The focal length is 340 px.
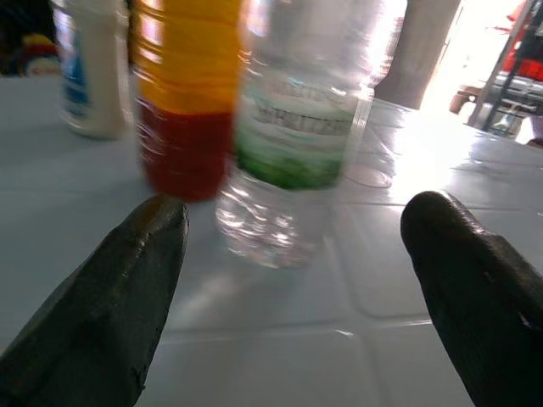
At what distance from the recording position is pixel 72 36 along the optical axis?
0.245m

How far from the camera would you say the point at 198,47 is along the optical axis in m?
0.178

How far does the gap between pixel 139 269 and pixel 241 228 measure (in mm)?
113

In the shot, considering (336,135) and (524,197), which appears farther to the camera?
(524,197)

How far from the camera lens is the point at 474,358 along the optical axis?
0.228ft

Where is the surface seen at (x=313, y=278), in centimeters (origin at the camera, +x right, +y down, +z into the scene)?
(2.3, 4.4, 18.7)

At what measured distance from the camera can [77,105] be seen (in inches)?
10.60

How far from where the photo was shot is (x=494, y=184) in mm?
370

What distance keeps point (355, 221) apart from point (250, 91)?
13.4cm

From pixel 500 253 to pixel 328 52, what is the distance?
9.5 centimetres

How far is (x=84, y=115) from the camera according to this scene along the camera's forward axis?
0.272 meters

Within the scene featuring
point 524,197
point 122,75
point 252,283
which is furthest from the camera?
point 524,197

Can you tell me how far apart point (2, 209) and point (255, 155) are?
14.8cm

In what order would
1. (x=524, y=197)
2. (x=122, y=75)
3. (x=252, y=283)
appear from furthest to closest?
(x=524, y=197)
(x=122, y=75)
(x=252, y=283)

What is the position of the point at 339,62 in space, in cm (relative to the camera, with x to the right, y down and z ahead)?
(2.7, -5.3, 13.2)

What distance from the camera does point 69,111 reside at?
0.274 metres

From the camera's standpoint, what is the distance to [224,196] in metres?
0.187

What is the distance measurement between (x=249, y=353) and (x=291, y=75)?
11.5 cm

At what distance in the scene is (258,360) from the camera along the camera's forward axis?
137 millimetres

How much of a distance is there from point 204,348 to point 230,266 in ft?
0.172

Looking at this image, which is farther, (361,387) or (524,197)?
(524,197)

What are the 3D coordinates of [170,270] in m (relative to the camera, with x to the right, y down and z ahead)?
(-0.025, 0.017, 0.084)
